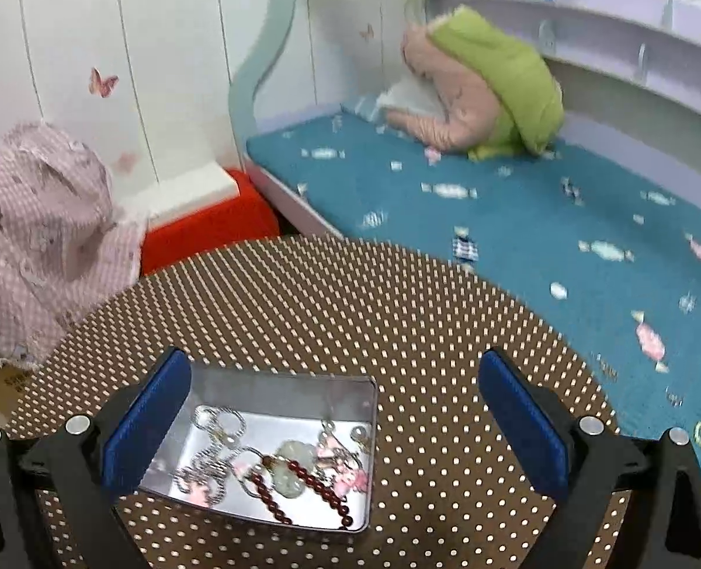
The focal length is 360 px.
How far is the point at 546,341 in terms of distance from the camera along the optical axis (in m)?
0.29

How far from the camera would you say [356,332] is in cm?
32.6

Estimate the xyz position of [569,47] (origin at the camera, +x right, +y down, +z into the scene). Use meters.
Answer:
(0.930, -0.944, 1.045)

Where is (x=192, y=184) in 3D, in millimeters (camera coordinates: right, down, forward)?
(-614, -380, 1270)

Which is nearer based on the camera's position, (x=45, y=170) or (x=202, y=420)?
(x=202, y=420)

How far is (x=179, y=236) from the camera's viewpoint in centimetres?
116.8

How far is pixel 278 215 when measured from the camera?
1.46 metres

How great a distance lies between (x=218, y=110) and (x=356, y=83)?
69.9 centimetres

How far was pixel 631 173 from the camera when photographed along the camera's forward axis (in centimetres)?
109.8

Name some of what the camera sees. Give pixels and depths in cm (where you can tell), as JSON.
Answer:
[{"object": "pale green pendant", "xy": [287, 482], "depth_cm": 21.9}, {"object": "metal tin", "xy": [276, 389], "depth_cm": 23.3}, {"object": "dark red bead bracelet", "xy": [319, 487]}, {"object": "round brown table", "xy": [393, 313], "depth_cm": 33.8}]

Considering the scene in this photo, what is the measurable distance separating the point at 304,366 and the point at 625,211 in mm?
1162

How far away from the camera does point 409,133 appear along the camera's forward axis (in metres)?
1.35

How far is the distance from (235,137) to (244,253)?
1.22m

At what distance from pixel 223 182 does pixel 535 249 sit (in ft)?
3.54

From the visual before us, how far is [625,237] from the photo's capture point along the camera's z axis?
0.82m

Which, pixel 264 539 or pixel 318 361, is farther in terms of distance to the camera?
pixel 318 361

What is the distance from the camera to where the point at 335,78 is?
4.965 feet

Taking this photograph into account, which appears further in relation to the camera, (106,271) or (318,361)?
(106,271)
